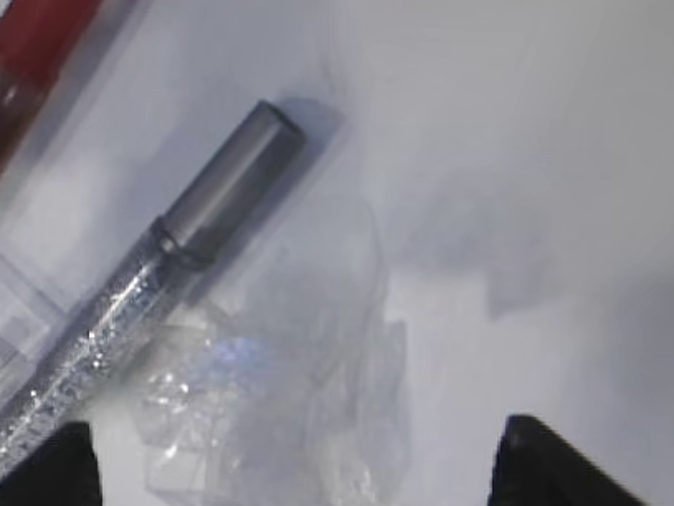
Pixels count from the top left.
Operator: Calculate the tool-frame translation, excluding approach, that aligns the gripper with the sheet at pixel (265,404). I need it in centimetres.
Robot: left by 0.5 and down by 2.4
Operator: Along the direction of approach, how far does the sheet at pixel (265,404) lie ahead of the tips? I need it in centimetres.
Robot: 4.6
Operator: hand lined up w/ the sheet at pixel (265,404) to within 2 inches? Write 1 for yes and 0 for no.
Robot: 1
